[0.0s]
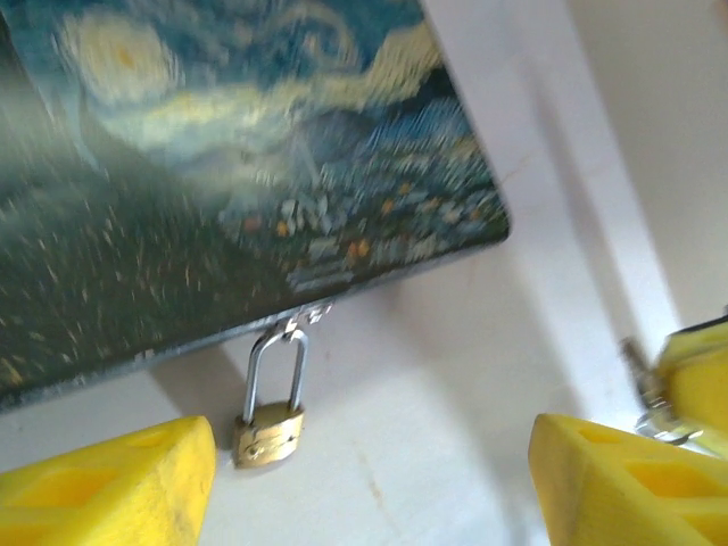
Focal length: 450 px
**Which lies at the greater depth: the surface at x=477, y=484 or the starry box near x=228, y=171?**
The surface at x=477, y=484 sits farther back.

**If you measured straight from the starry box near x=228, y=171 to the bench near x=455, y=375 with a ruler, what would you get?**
The distance is about 20.3cm.

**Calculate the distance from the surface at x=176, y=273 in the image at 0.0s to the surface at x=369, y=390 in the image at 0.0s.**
They're about 15.0cm apart.

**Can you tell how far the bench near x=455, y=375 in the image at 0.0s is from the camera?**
I'd estimate 28.8cm.

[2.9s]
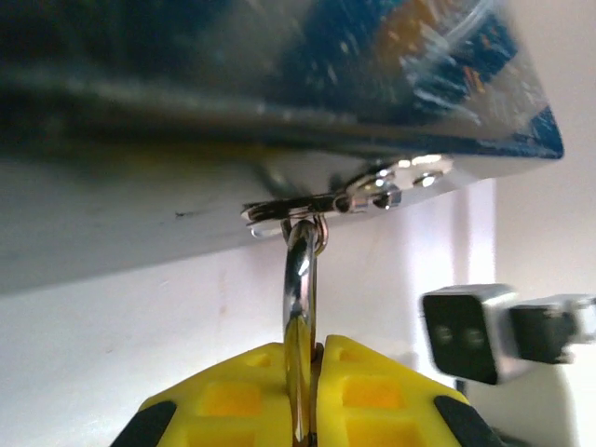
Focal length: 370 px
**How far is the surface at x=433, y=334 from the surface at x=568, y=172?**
Roughly 47.9cm.

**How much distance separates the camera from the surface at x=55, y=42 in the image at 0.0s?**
Looks like 12.6cm.

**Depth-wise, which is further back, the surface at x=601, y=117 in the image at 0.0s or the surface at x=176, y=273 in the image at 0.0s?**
The surface at x=601, y=117 in the image at 0.0s is the farther one.

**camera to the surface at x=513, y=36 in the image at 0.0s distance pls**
Depth: 45.7cm.

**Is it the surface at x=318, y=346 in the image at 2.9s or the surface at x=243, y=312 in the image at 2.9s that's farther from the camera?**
The surface at x=243, y=312 in the image at 2.9s, I'd say.

